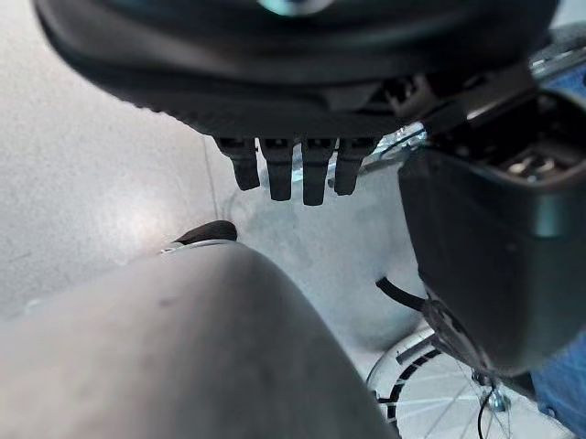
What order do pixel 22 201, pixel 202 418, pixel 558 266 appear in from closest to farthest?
pixel 558 266
pixel 202 418
pixel 22 201

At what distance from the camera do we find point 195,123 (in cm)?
7.0

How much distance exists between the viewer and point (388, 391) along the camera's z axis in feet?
1.961

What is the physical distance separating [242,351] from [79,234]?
0.553m

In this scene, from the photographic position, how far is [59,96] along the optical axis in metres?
0.490

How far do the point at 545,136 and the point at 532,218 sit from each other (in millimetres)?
15

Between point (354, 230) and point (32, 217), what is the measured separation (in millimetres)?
624

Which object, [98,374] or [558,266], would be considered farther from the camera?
[98,374]

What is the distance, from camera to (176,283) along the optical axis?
0.141 m

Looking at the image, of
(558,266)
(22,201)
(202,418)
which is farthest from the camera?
(22,201)

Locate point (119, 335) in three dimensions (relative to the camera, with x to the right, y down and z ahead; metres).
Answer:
(-0.068, 0.039, 0.099)

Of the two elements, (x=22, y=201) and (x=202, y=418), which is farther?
(x=22, y=201)

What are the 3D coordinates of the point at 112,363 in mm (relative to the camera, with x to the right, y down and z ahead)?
(-87, 61, 123)

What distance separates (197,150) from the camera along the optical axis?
21.80 inches

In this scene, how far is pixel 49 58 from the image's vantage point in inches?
19.07

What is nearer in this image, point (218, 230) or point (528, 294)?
point (528, 294)

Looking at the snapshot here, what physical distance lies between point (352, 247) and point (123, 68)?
0.628 meters

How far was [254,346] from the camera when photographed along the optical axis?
0.335ft

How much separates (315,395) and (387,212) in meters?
0.618

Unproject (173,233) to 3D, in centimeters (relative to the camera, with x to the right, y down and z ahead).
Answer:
(-26.2, 1.2, 54.1)

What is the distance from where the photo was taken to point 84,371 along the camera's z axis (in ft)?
0.397

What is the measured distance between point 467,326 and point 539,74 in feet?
0.777

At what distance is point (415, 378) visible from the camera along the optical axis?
1.973ft
